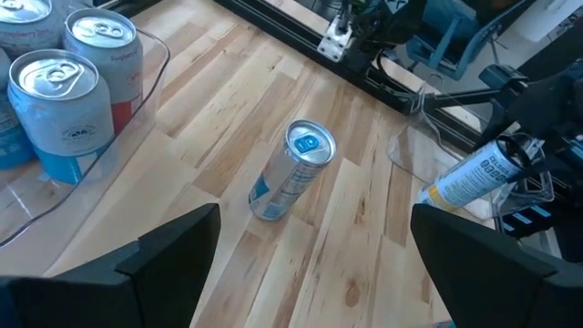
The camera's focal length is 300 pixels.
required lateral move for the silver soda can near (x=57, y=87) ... left
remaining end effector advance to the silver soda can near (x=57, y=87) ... 0.127 meters
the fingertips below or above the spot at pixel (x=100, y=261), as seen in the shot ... above
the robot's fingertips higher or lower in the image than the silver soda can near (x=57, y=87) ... lower
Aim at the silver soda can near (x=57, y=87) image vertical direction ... up
